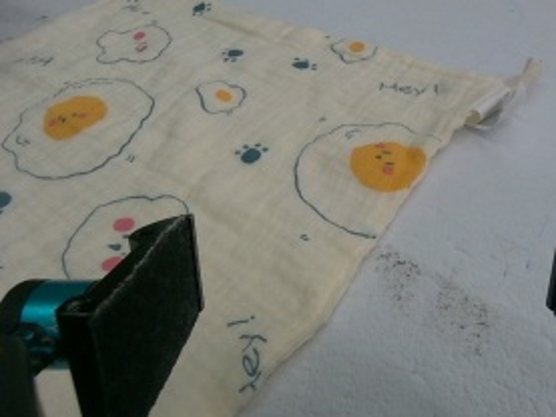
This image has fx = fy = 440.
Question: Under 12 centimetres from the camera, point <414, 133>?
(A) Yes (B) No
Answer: (B)

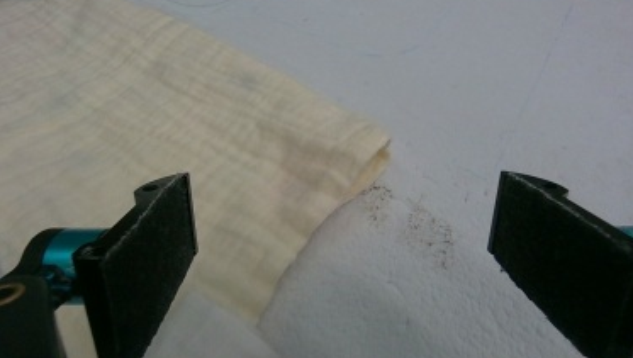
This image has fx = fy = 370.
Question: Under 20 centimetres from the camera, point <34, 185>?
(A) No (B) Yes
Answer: (B)

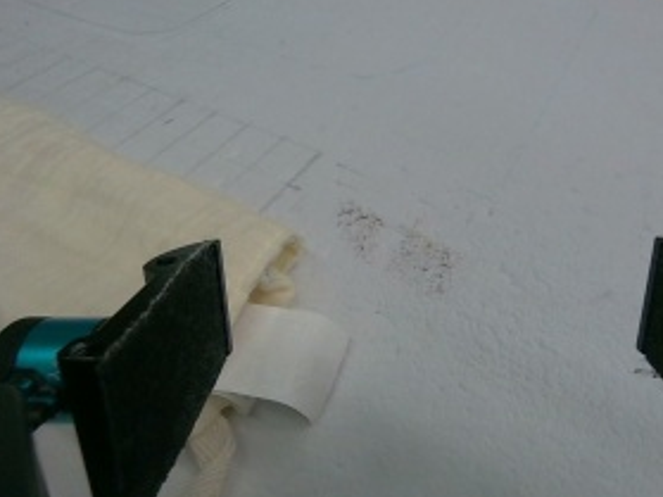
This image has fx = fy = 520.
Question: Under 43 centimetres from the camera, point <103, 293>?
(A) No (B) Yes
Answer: (B)

